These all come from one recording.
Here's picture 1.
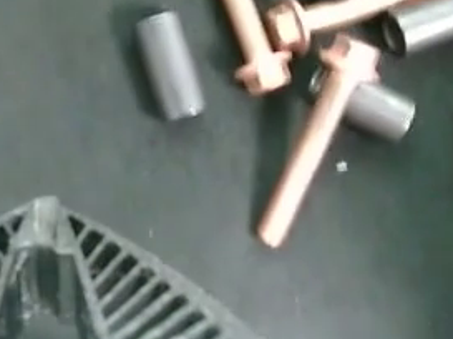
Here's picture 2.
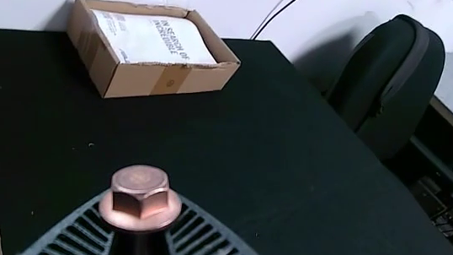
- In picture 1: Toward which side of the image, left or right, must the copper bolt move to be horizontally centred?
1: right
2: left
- 2: left
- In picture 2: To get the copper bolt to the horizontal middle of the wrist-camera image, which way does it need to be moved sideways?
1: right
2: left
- 1: right
